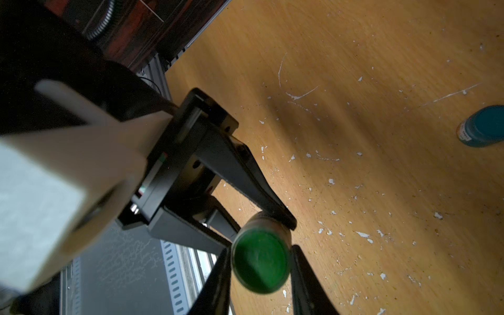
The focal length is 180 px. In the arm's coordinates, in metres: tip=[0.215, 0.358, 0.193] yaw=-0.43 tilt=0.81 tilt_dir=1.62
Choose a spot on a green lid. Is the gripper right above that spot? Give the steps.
Green lid: pixel (261, 269)
Going straight down, the gripper lands at: (256, 256)
Offset right in the picture ≈ 0.006 m
Offset up in the picture ≈ -0.004 m
Picture right, in the arm's axes = (cos(yaw), sin(yaw)) = (cos(-0.43), sin(-0.43)) = (0.909, -0.417)
Picture up, in the arm's axes = (-sin(yaw), cos(yaw)) = (0.417, 0.909)
Move = offset right × picture right + offset up × picture up = 0.006 × (0.909, -0.417) + (-0.004) × (0.417, 0.909) = (0.004, -0.006) m
New position = tip + move = (0.215, 0.358) + (0.004, -0.006) = (0.219, 0.352) m
Distance to move = √(0.004² + (-0.006)²) = 0.007 m
Lined up (within 0.02 m)? 0.007 < 0.02, so yes
